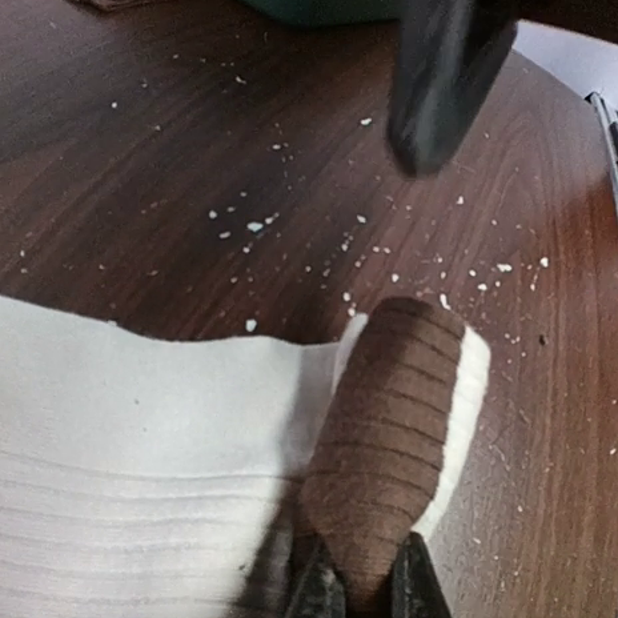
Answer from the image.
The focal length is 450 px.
Is the cream sock at (113, 470)'s pixel column index in the image higher than the cream-and-brown banded sock at (385, 466)'s?
Answer: no
If the cream sock at (113, 470) drifted to the right in the image and the cream-and-brown banded sock at (385, 466) didn't move, would the two get closer horizontally?
Answer: yes
